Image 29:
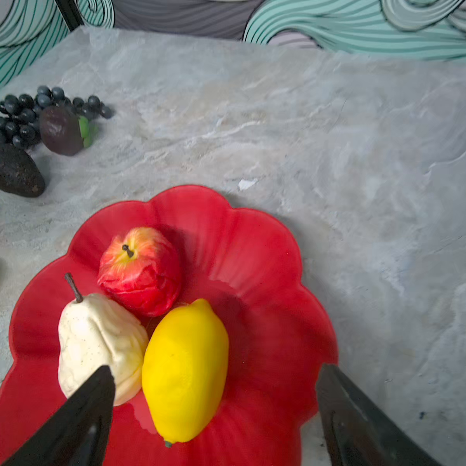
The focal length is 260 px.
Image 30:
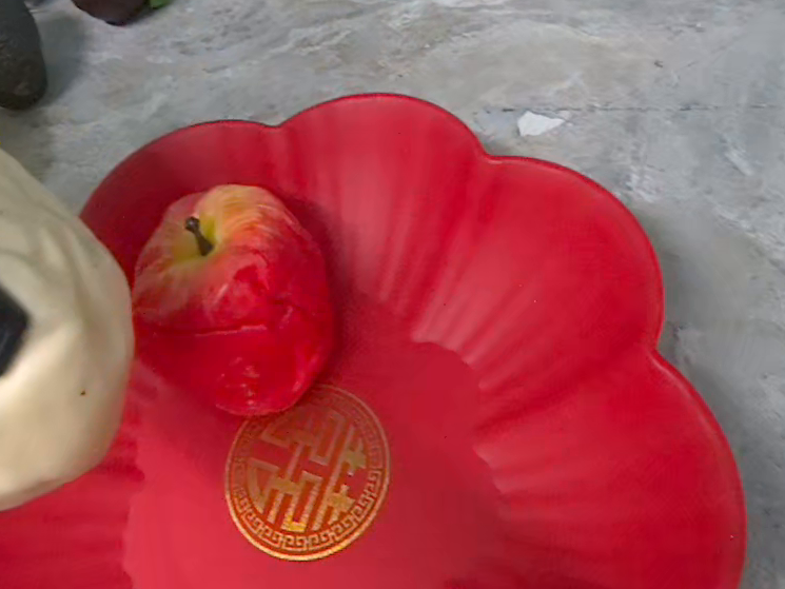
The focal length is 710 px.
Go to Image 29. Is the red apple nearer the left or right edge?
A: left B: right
A: left
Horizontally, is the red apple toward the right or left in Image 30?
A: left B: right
A: left
